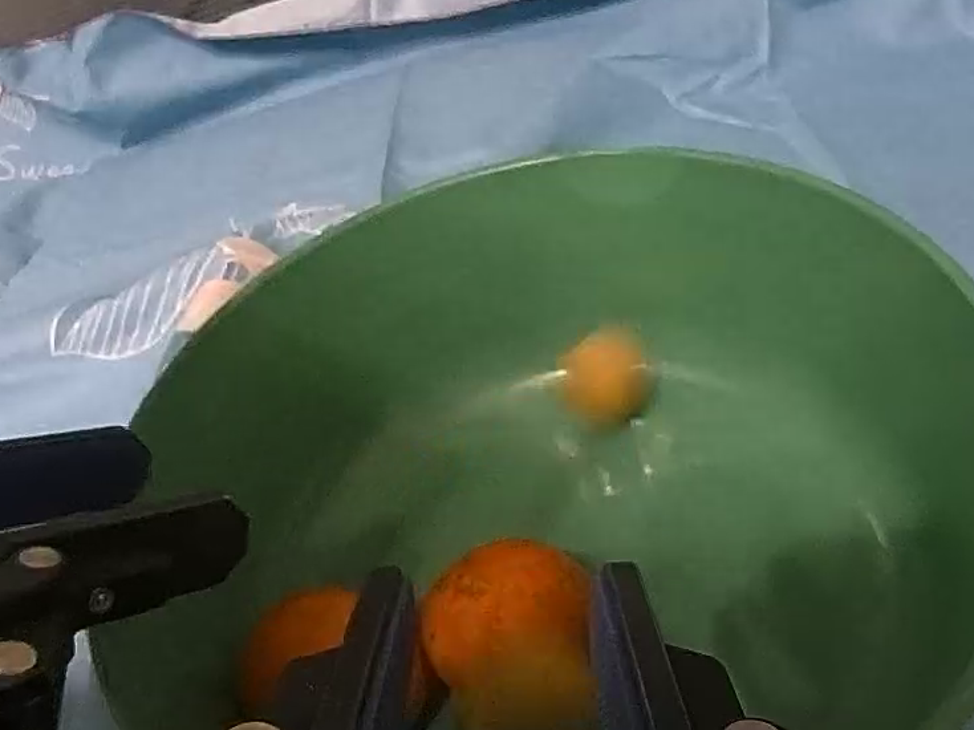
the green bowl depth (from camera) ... 21 cm
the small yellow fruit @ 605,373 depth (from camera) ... 25 cm
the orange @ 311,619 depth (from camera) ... 18 cm
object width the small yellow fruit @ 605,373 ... 3 cm
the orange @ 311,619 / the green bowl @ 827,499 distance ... 14 cm
